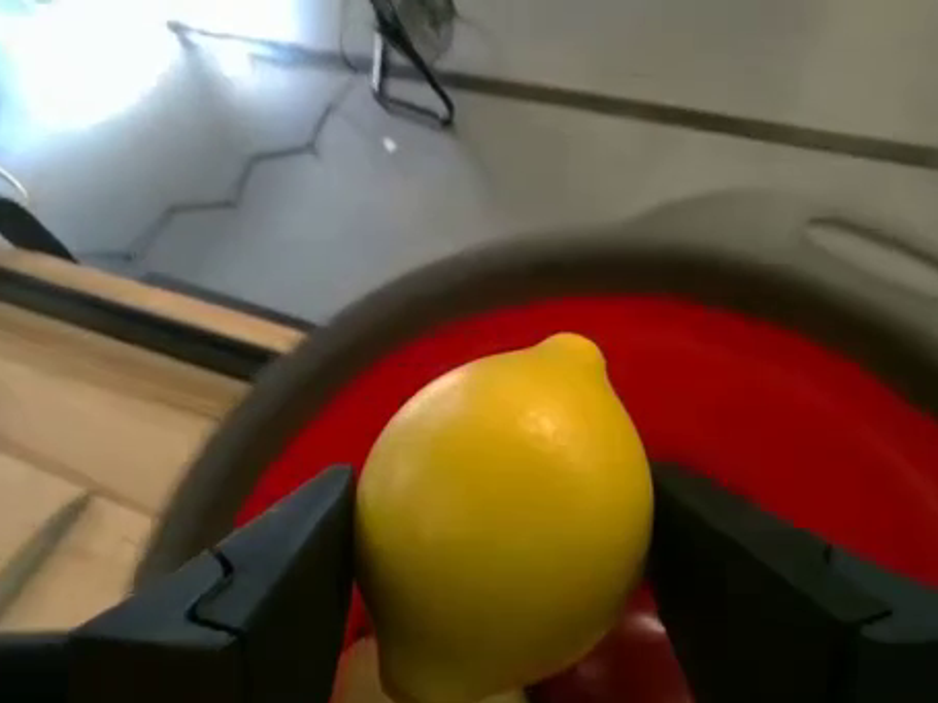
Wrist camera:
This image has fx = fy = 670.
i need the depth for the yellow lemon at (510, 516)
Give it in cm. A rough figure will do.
8 cm

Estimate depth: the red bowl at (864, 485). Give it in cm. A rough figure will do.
15 cm

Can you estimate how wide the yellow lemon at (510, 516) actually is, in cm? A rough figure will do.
4 cm

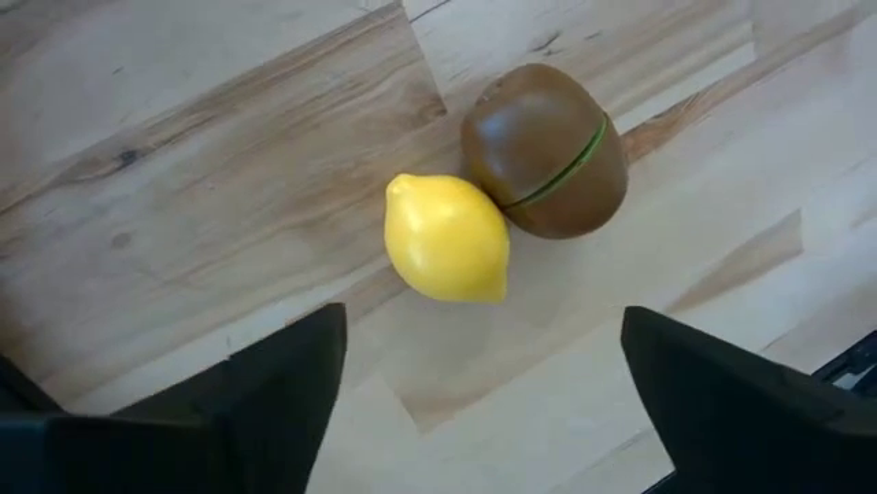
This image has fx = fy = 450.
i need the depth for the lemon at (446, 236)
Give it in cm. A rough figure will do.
15 cm

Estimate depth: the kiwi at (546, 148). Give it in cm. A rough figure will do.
15 cm

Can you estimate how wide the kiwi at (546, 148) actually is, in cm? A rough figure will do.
6 cm

